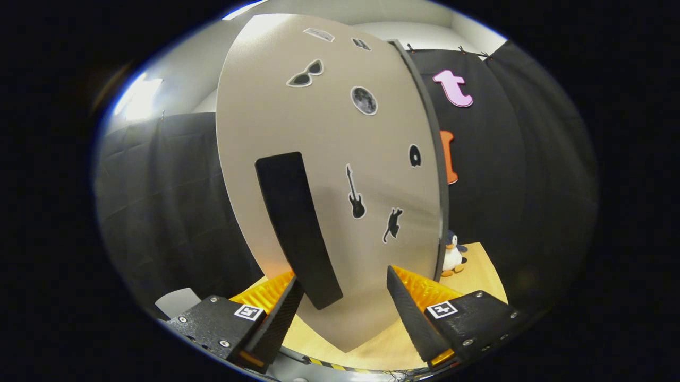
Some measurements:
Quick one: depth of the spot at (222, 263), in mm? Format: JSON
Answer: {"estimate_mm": 793}
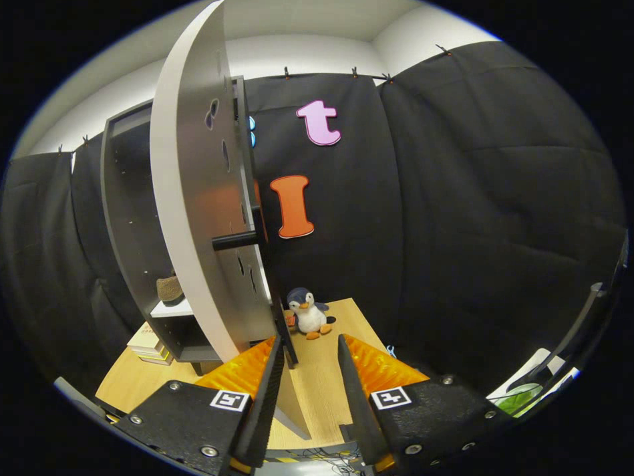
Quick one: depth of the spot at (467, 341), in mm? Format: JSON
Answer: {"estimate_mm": 687}
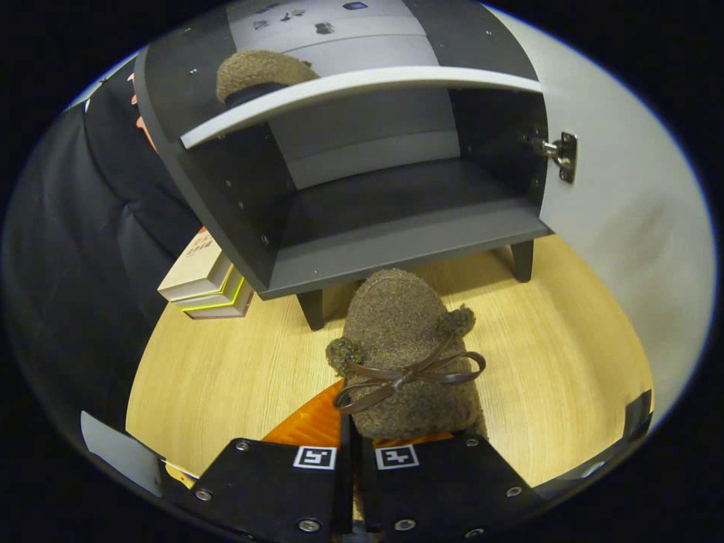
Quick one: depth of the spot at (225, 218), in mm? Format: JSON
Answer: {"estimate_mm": 205}
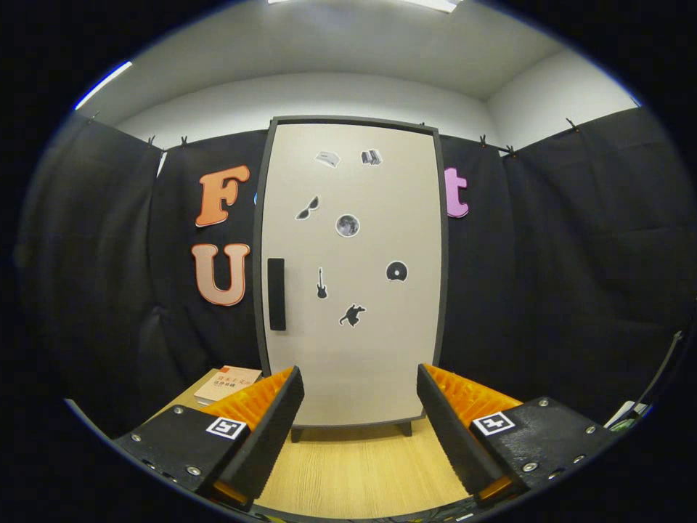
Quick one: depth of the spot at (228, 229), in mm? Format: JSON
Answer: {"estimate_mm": 898}
